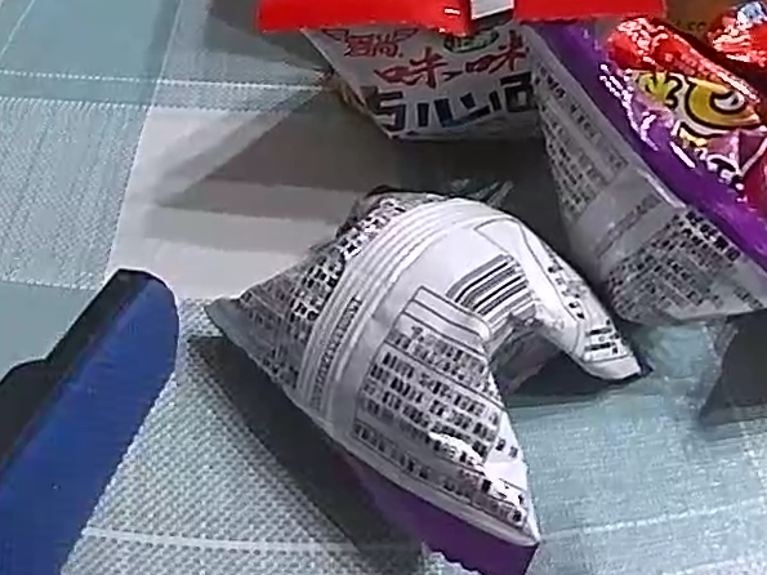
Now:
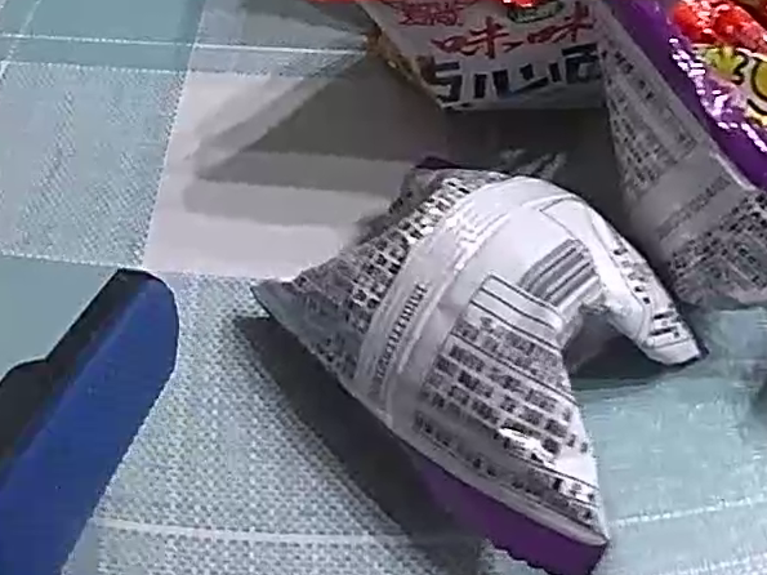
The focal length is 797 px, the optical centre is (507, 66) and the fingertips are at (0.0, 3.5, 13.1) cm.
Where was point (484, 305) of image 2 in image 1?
[415, 315]
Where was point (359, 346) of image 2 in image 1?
[300, 356]
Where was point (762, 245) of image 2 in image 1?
[695, 262]
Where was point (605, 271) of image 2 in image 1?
[537, 286]
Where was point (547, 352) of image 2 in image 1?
[474, 359]
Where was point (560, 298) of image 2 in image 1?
[487, 308]
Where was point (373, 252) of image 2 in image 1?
[312, 267]
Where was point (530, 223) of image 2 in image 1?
[463, 240]
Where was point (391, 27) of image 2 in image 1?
[336, 59]
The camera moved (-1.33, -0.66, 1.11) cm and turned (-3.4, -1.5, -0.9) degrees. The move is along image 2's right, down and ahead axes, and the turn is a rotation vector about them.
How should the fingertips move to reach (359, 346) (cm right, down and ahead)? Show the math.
In image 1: (300, 356)
Lens distortion: too large to triangulate
Depth by eye ≈ 19.2 cm
Right of the camera ≈ -3.8 cm
Down from the camera ≈ 7.1 cm
From the fingertips = (right, down, depth) − fingertips = (-3.8, 7.1, 19.2) − (0.0, 3.5, 13.1) = (-3.8, 3.6, 6.1) cm
Between the fingers? no
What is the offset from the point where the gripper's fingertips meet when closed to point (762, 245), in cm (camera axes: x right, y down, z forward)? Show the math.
In image 1: (695, 262)
Lens distortion: too large to triangulate
Depth by eye ≈ 22.6 cm
Right of the camera ≈ 7.6 cm
Down from the camera ≈ 5.4 cm
From the fingertips = (right, down, depth) − fingertips = (7.6, 5.4, 22.6) − (0.0, 3.5, 13.1) = (7.6, 1.9, 9.5) cm
Between the fingers? no
